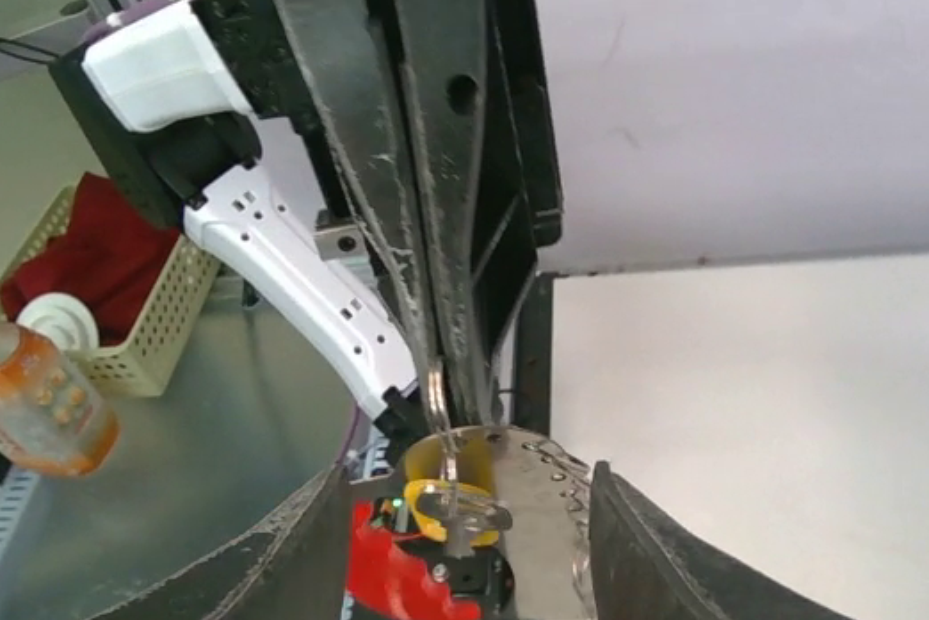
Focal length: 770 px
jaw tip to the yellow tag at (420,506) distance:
3.4 cm
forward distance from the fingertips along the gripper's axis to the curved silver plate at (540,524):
1.1 cm
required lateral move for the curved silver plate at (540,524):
right
